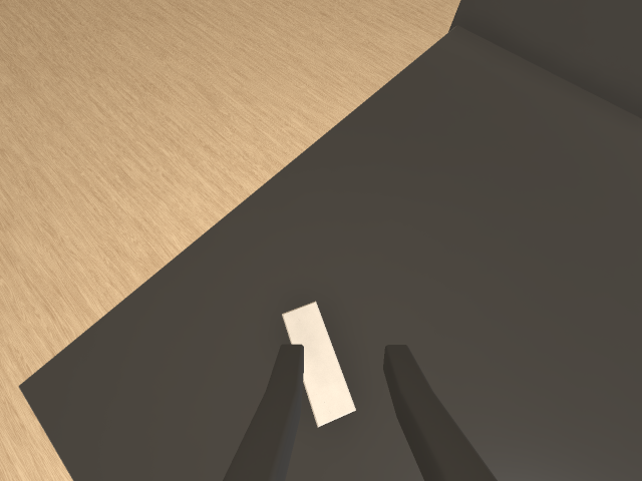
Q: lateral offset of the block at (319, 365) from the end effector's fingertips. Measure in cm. 1.0 centimeters left
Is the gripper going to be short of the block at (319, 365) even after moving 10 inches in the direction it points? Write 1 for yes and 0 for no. 0
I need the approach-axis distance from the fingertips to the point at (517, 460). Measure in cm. about 9.3 centimeters
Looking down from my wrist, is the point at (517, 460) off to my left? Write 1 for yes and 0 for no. 0
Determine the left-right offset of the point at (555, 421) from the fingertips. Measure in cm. 22.0 centimeters right
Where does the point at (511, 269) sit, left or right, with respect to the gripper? right
